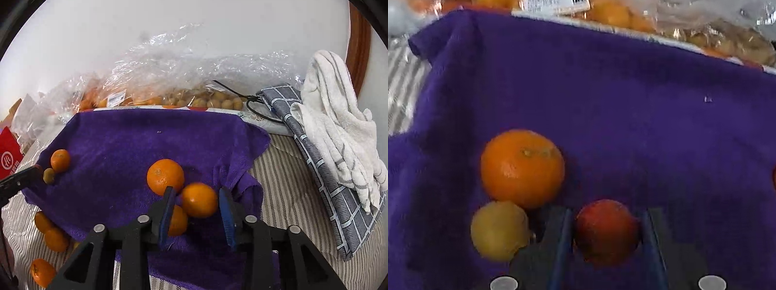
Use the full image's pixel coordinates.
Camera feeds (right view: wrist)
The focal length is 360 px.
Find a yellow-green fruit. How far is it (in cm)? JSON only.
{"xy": [500, 230], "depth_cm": 13.9}
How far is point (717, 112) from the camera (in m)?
0.289
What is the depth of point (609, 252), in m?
0.116
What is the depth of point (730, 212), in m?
0.216
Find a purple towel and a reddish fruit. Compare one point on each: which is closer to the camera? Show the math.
Purple towel: pixel (642, 101), depth: about 26.6 cm
Reddish fruit: pixel (607, 232), depth: about 11.6 cm
Depths: 11.6 < 26.6
Answer: reddish fruit
